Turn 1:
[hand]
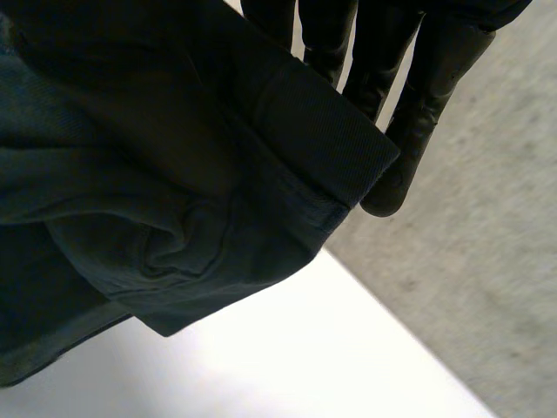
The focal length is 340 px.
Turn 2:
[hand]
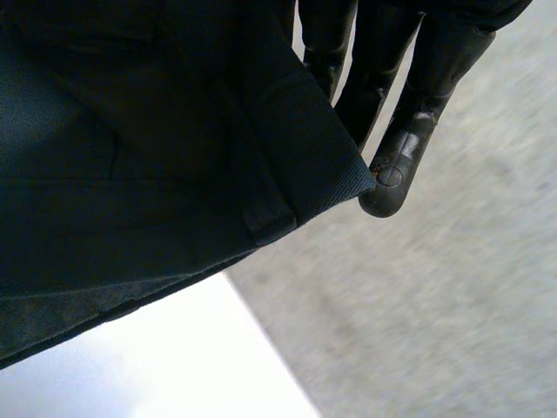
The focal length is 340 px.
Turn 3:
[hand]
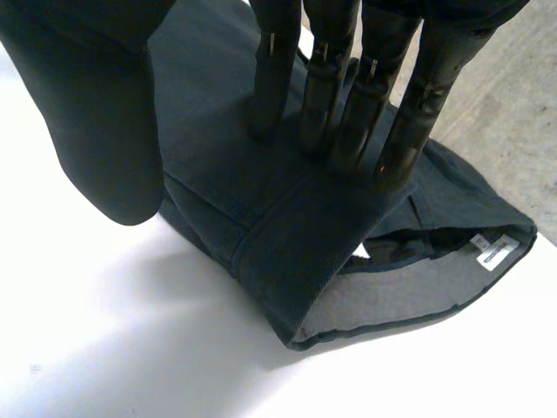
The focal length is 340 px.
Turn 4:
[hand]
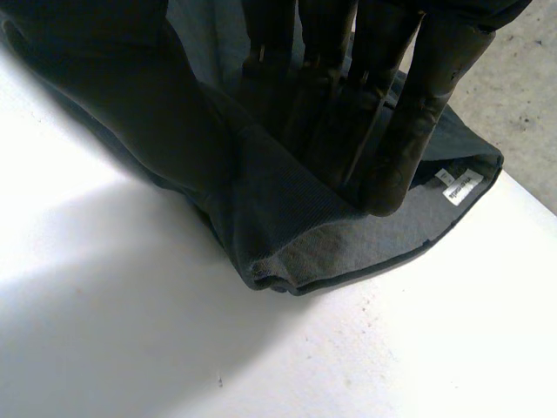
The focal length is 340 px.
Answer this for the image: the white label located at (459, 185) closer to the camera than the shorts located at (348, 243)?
No.
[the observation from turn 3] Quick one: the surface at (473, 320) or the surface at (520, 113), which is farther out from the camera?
The surface at (520, 113) is more distant.
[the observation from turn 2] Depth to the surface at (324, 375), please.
The surface at (324, 375) sits about 27.9 inches away.
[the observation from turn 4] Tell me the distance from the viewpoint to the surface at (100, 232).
Depth: 5.0 inches.
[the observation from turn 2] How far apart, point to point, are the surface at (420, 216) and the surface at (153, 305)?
Roughly 19.5 inches in a straight line.
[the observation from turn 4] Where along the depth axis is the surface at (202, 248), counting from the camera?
Close to 5.6 inches.
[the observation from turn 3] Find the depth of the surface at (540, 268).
Looks like 16.7 inches.
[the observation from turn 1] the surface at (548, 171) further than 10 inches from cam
Yes.
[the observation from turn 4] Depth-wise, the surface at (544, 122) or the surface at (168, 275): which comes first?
The surface at (168, 275).
